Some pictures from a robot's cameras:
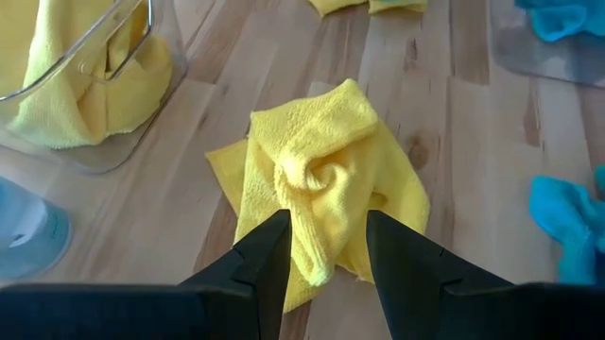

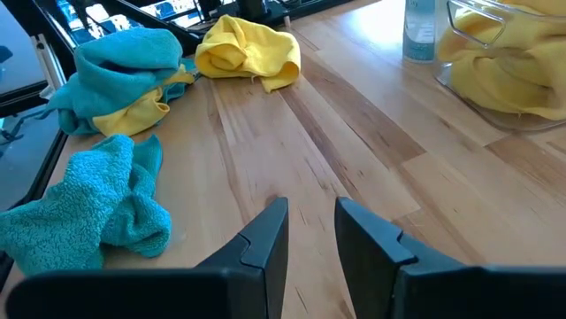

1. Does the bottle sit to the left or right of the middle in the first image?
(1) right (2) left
2
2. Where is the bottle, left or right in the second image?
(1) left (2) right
2
